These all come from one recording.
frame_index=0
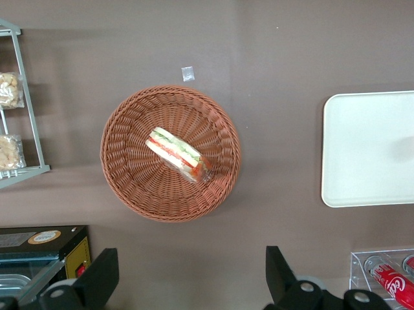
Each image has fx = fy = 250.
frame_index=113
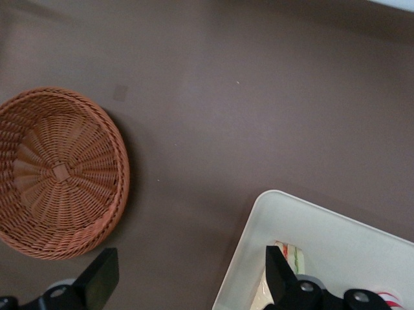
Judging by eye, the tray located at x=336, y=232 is 414 mm from the camera.
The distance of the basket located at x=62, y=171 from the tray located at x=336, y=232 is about 497 mm.
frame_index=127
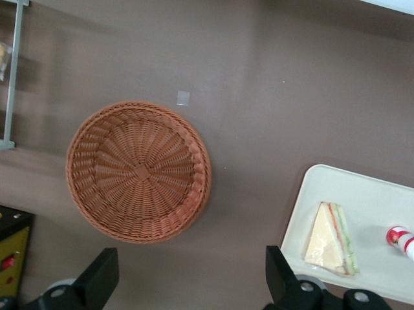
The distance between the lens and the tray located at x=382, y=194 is 561 mm.
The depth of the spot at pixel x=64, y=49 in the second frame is 479 mm.
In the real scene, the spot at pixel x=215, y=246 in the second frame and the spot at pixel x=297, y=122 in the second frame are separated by 259 mm, point to point.
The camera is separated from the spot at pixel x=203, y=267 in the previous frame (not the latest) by 448 mm.
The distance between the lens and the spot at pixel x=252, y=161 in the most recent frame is 557 mm.
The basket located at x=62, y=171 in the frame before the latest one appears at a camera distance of 463 mm.
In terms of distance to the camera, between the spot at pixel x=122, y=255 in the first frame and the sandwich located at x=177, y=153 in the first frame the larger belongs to the spot at pixel x=122, y=255 in the first frame.
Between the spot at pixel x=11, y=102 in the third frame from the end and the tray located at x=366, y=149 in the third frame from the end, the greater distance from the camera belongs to the tray located at x=366, y=149 in the third frame from the end.
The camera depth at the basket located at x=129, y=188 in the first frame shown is 564 mm.
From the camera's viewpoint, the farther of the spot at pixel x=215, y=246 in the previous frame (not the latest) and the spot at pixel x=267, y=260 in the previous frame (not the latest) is the spot at pixel x=215, y=246 in the previous frame (not the latest).
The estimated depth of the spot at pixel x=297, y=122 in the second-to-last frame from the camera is 423 mm.
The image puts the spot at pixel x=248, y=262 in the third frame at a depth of 590 mm.
